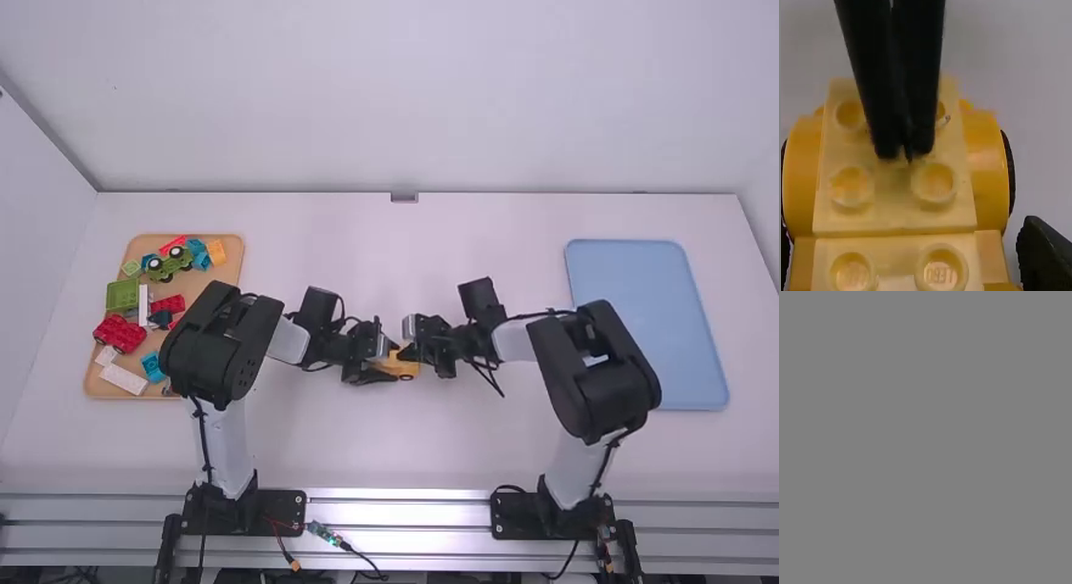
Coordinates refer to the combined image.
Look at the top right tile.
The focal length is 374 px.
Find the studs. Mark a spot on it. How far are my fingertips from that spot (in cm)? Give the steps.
Where the fingertips would meet: pixel (899, 238), depth ≈ 9.5 cm
Studs: pixel (935, 181), depth ≈ 7.8 cm
Ahead = object depth − fingertip depth = 7.8 − 9.5 = -1.7 cm
Right of the fingertips ≈ 0.7 cm
Down from the fingertips ≈ -1.8 cm
Distance = √(ahead² + right² + down²) = √((-1.7)² + 0.7² + (-1.8)²) = 2.6 cm
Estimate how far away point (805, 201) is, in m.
0.089
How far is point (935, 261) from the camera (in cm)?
7.2
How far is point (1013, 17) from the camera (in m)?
0.168
